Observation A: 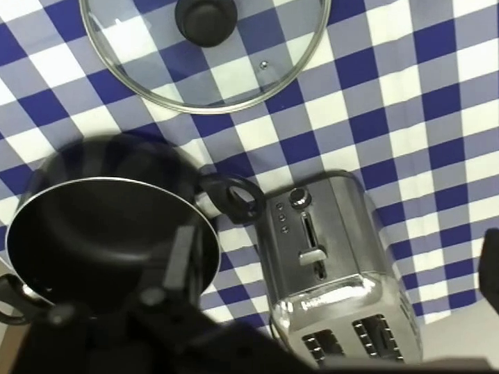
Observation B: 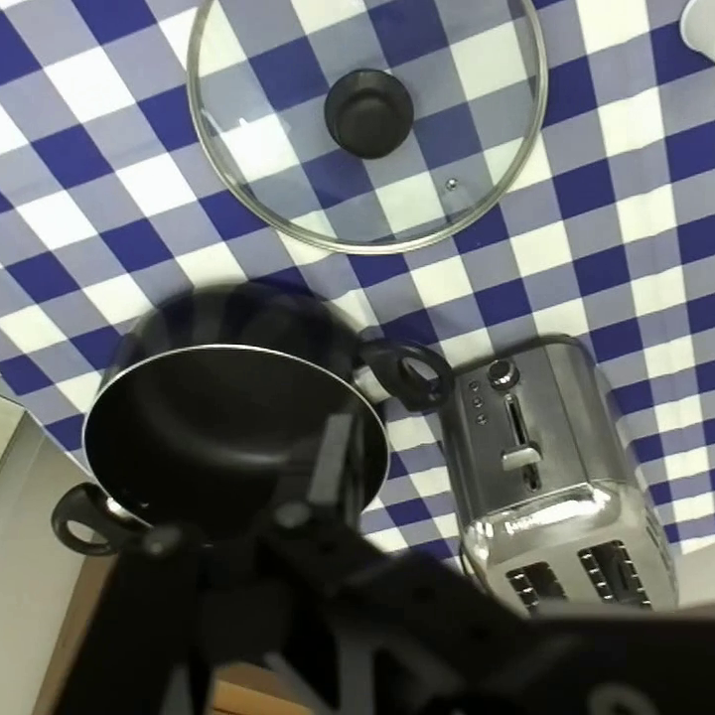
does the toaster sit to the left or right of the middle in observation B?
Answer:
Right.
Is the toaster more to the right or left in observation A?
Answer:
Right.
